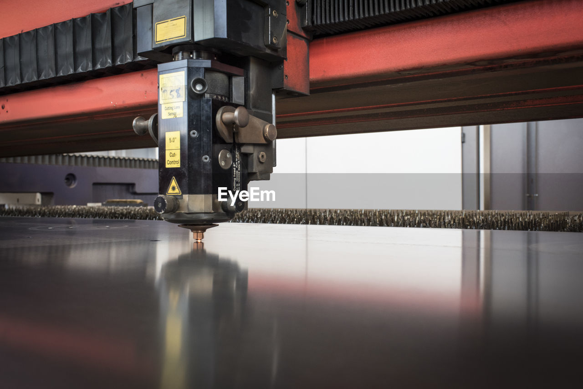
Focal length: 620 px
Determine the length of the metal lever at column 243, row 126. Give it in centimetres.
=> about 10 centimetres
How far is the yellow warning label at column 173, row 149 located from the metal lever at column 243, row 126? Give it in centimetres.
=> about 12 centimetres
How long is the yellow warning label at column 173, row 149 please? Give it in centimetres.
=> about 6 centimetres
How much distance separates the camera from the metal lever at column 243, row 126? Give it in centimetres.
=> about 100 centimetres
